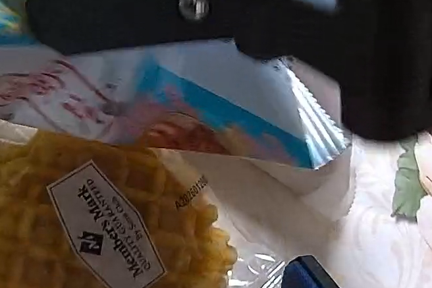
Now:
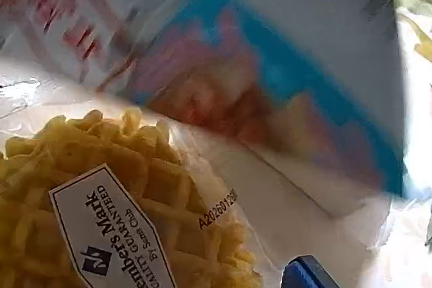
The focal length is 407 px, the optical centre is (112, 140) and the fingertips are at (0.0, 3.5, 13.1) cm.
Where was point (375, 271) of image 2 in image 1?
[343, 241]
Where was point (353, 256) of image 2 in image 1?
[319, 228]
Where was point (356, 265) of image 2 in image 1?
[324, 236]
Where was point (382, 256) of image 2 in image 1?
[348, 226]
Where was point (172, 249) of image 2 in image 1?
[155, 228]
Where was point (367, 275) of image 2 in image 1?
[336, 245]
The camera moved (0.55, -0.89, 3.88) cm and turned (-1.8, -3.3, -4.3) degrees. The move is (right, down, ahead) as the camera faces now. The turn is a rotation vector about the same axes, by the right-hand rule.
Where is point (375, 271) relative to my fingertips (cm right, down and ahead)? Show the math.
In image 1: (343, 241)
Lens distortion: too large to triangulate
Depth ≈ 26.3 cm
Right of the camera ≈ 21.0 cm
Down from the camera ≈ 10.5 cm
From the fingertips = (right, down, depth) - fingertips = (21.0, 10.5, 26.3) - (0.0, 3.5, 13.1) = (21.0, 7.0, 13.2) cm
Between the fingers? no
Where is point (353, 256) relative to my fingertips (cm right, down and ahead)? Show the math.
In image 1: (319, 228)
Lens distortion: too large to triangulate
Depth ≈ 26.5 cm
Right of the camera ≈ 18.6 cm
Down from the camera ≈ 9.0 cm
From the fingertips = (right, down, depth) - fingertips = (18.6, 9.0, 26.5) - (0.0, 3.5, 13.1) = (18.6, 5.5, 13.4) cm
Between the fingers? no
